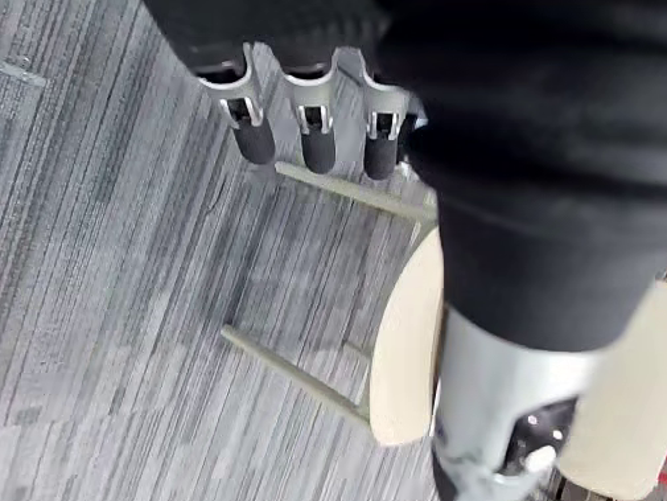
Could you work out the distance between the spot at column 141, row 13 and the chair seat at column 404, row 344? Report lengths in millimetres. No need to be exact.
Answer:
Approx. 627mm.
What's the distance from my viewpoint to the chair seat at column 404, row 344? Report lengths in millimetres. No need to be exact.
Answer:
Approx. 588mm.
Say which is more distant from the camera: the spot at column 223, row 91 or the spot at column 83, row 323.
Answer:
The spot at column 83, row 323.
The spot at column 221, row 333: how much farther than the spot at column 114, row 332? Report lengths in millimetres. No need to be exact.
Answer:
Approx. 134mm.
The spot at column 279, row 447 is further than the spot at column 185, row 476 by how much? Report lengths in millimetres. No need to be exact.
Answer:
Approx. 147mm.
